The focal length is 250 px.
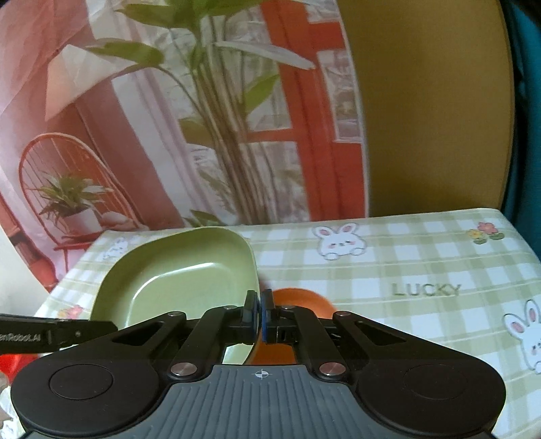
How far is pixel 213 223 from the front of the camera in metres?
0.542

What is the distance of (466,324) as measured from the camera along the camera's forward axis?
0.192 m

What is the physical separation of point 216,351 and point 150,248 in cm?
15.6

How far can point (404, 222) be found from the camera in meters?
0.362

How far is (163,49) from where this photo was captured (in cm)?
29.5

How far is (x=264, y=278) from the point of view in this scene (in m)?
0.337

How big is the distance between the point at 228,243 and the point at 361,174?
0.949 ft

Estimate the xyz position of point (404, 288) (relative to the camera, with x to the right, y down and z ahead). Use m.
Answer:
(0.173, 0.060, 0.261)

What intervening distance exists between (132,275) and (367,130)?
0.367 m

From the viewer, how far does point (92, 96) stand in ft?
1.134

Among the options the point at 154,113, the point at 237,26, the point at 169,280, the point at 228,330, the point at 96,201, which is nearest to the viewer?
the point at 228,330

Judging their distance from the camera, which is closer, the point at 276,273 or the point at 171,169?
the point at 276,273

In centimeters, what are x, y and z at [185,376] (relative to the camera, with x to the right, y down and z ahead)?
(-1.8, 3.4, 5.4)

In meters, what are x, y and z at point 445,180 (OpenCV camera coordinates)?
(0.329, -0.101, 0.350)

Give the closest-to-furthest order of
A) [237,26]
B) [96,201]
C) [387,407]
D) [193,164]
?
[387,407] → [237,26] → [193,164] → [96,201]

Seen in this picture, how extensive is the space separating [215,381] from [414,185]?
445mm

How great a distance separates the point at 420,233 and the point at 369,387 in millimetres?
360

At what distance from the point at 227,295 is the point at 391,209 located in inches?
14.35

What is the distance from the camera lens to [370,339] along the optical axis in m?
0.073

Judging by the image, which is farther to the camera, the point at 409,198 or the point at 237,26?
the point at 409,198

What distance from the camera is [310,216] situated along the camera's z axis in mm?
462

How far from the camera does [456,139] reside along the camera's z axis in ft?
0.990

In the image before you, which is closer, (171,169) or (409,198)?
(409,198)
